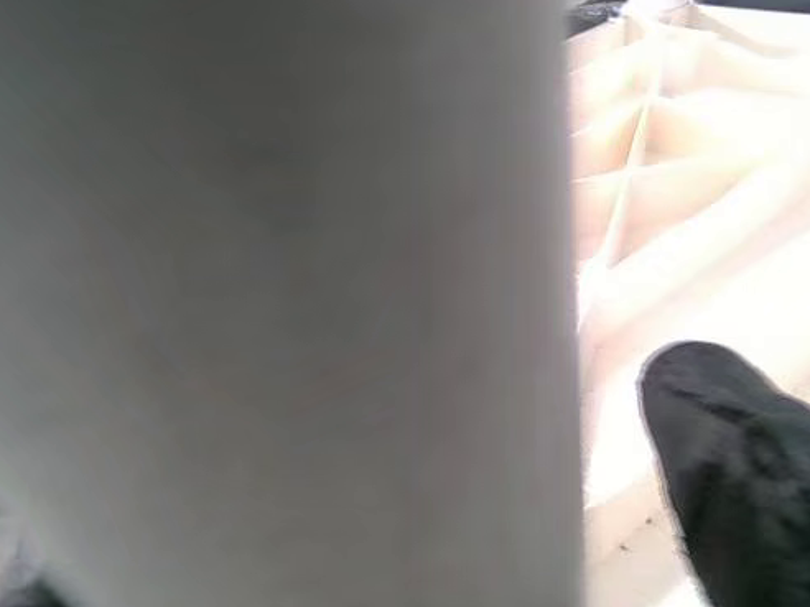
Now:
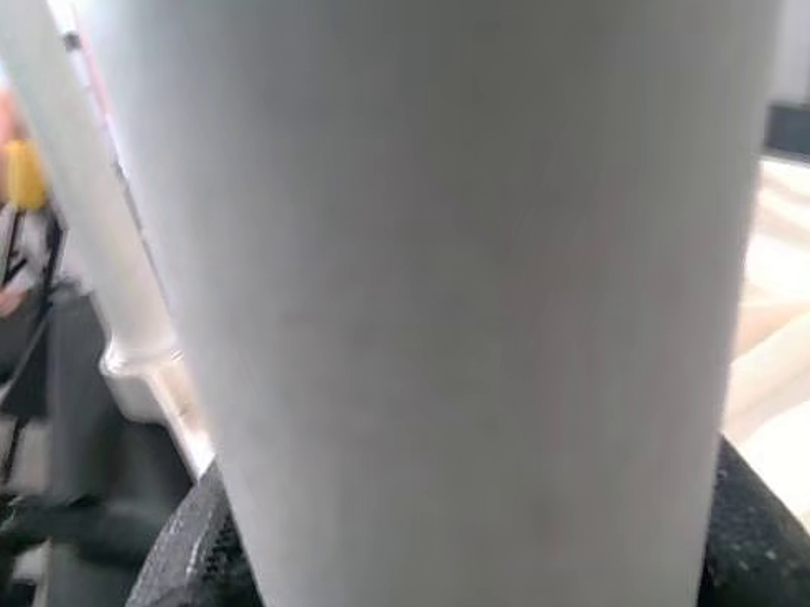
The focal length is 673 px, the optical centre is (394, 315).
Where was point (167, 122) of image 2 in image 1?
out of view
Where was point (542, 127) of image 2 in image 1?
out of view
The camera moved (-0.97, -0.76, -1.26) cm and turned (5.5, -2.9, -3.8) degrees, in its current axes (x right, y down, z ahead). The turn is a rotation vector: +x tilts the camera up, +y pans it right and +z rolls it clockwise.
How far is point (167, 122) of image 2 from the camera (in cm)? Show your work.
In image 1: out of view, so can't triangulate
Depth by eye: about 4.4 cm
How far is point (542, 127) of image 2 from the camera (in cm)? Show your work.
In image 1: out of view, so can't triangulate
Depth by eye: about 3.9 cm
